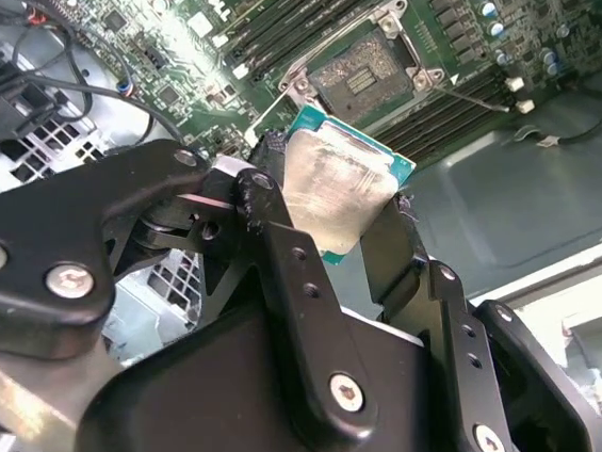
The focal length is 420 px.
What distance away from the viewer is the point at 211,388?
6.1cm

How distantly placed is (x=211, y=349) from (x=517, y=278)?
0.636 ft

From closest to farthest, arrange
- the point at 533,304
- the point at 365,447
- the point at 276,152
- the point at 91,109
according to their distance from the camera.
the point at 365,447
the point at 276,152
the point at 533,304
the point at 91,109

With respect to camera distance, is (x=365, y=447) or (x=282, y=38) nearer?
(x=365, y=447)

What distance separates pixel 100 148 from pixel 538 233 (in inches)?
12.77

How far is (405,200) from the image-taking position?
0.151 meters

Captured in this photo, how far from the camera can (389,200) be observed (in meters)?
0.150

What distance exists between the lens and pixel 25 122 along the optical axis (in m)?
0.245

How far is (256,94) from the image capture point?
12.09 inches

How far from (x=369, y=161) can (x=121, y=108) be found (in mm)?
260

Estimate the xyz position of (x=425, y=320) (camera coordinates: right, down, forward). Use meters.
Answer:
(0.030, 0.023, 0.102)

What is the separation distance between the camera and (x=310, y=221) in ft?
0.502

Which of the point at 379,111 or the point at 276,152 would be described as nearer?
the point at 276,152

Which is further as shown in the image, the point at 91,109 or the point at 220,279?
the point at 91,109

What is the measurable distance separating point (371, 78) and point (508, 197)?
0.123 metres

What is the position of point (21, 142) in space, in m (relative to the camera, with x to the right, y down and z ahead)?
(-0.190, -0.057, 0.284)

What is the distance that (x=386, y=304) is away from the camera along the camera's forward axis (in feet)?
0.417

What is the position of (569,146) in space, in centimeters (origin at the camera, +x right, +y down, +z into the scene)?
(17.2, -5.1, 26.6)

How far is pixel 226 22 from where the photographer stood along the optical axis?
0.278 meters

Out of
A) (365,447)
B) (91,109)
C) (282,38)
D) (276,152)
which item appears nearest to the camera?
(365,447)

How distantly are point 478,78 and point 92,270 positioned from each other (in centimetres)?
29.9

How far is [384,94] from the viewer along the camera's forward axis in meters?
0.301

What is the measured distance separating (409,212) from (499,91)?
8.09 inches
